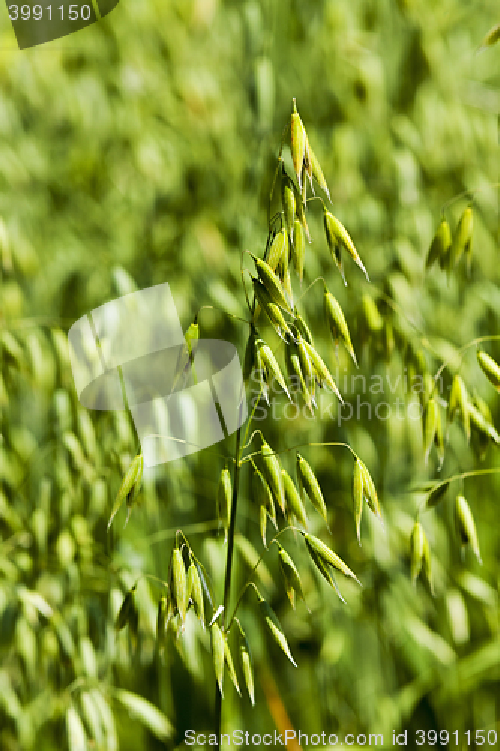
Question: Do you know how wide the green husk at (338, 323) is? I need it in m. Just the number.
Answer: 0.005

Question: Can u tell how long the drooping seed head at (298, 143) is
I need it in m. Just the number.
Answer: 0.023

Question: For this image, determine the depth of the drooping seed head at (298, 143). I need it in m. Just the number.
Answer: 0.167

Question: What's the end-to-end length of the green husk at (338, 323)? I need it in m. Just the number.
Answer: 0.025

